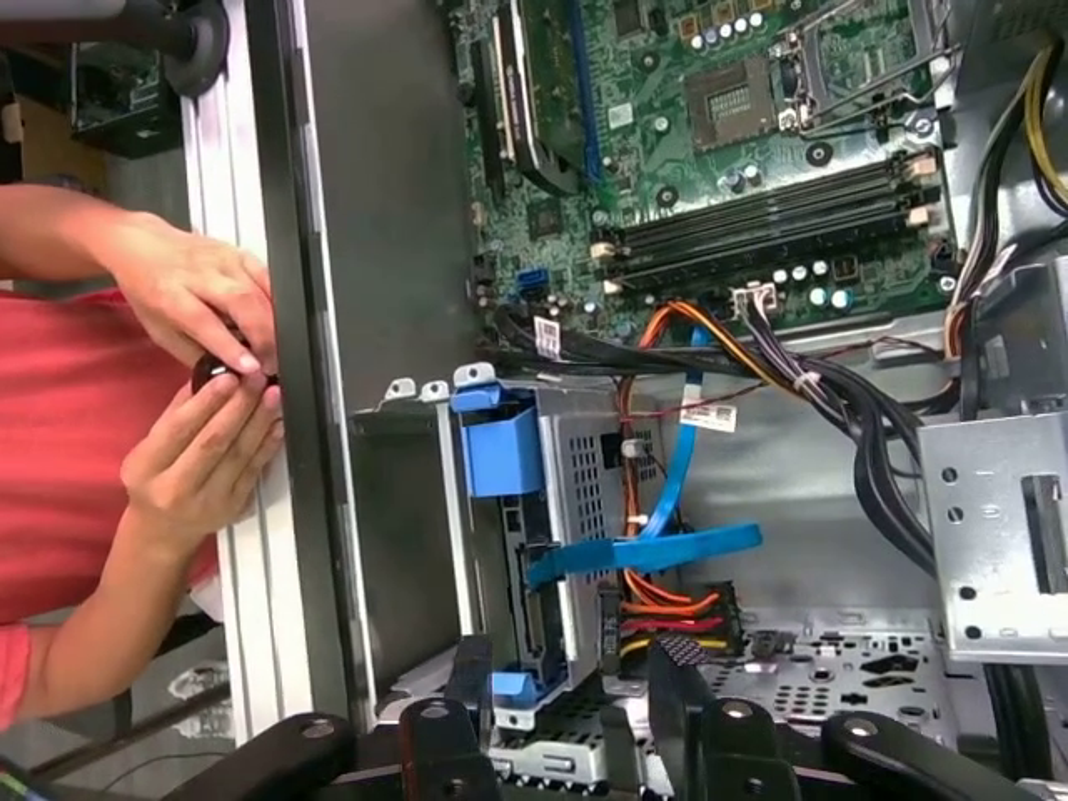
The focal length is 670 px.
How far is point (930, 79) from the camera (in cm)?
29.3
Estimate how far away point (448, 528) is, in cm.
34.5
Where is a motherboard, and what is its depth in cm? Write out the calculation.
Location: (706, 154)
Endpoints: (471, 176), (940, 145)
Size in the image = √((940 − 471)² + (176 − 145)²) = 470 px
Actual size ≈ 24.9 cm
Depth = focal length × actual size ÷ size in the image = 670 × 24.9 ÷ 470 = 35.5 cm
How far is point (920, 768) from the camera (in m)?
0.10
